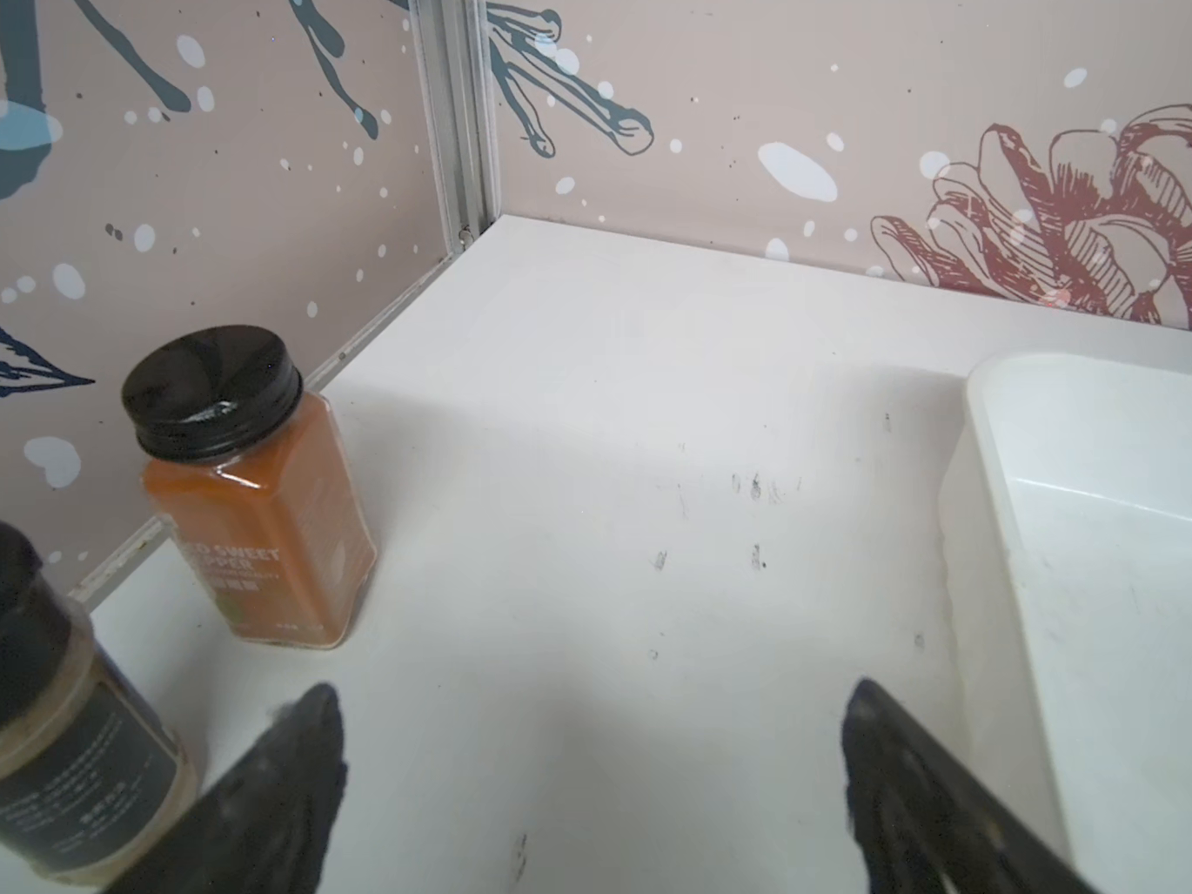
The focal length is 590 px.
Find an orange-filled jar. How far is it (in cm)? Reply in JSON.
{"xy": [247, 482], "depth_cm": 16.5}
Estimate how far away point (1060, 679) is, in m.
0.205
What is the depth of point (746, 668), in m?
0.210
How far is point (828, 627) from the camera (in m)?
0.222
